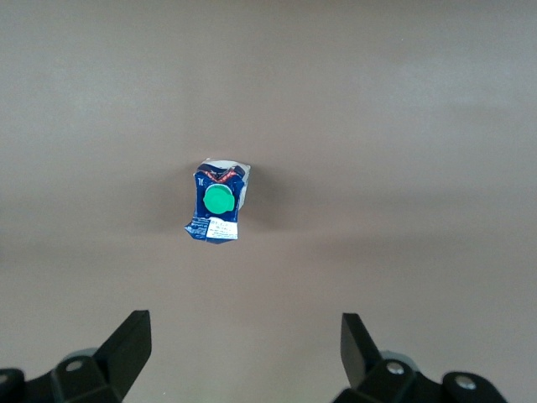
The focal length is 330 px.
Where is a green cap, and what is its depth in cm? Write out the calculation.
Location: (219, 201)
Opposite edges: (203, 198), (234, 198)
Size in pixels = 234 - 203 = 31 px
Real size ~ 3.5 cm
Distance from the camera = focal length * real size / size in pixels = 330 * 3.5 / 31 = 37.3 cm
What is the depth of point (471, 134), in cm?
55.8
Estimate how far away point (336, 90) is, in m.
0.532
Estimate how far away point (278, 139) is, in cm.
54.5
